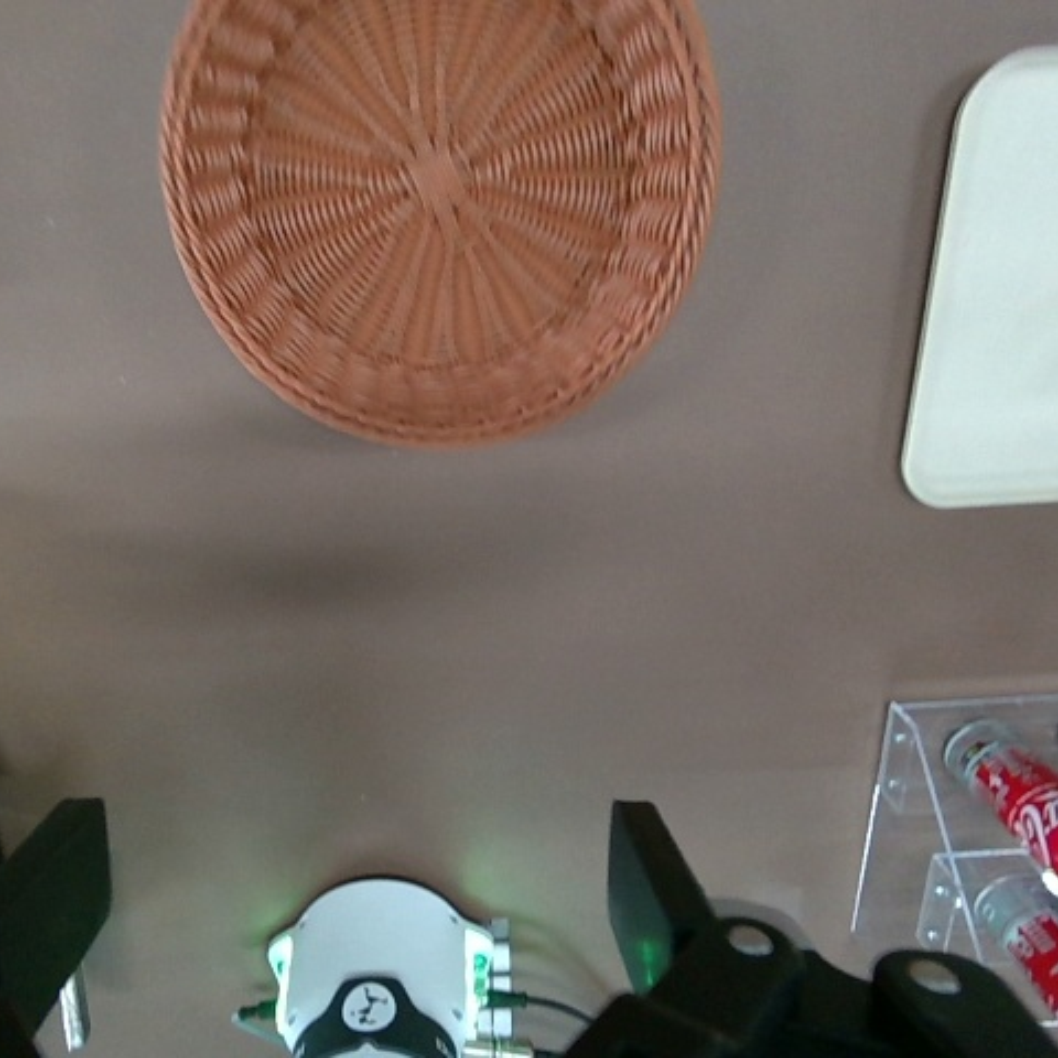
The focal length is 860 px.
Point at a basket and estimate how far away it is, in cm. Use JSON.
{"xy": [439, 203], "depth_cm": 49.4}
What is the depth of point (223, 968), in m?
0.739
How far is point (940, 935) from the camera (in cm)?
71.7
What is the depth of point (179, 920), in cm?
71.8
